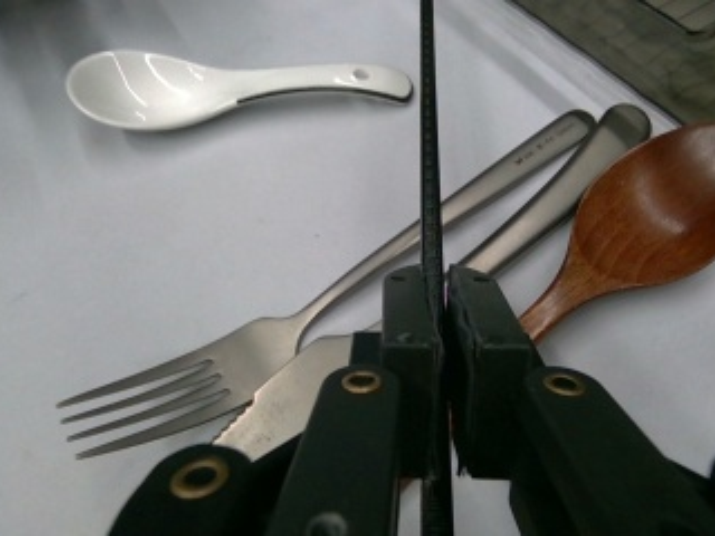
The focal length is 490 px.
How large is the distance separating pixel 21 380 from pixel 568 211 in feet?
0.60

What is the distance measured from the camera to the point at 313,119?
0.651 feet

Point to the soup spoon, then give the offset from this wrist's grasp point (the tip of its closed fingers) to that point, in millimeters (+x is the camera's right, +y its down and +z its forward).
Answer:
[202,88], offset (-78, -80, 89)

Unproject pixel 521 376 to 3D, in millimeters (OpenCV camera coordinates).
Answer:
(24, 16, 69)

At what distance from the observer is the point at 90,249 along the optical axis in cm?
18.4

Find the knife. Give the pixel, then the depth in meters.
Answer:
(517, 240), 0.151 meters

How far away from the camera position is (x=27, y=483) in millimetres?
144

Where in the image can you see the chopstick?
(430, 157)

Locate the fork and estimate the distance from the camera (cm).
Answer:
[282, 336], 15.1 cm

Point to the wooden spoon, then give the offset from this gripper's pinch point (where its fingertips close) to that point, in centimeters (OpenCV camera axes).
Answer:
[660, 211], offset (7.4, -2.3, 2.6)

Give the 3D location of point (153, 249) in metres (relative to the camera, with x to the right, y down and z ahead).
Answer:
(-0.073, -0.007, 0.179)

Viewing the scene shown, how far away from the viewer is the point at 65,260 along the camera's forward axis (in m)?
0.18

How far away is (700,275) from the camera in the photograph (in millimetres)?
141

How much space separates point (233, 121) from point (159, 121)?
0.093 feet

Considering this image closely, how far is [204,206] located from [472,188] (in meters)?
0.10

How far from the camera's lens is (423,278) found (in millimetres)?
93

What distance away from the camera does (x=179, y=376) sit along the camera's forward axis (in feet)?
0.49

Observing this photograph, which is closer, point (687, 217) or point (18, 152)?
point (687, 217)

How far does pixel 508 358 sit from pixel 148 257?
145mm

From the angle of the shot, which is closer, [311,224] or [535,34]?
[311,224]

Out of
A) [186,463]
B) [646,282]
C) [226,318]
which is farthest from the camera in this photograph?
[226,318]

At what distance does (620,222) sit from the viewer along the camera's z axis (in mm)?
140
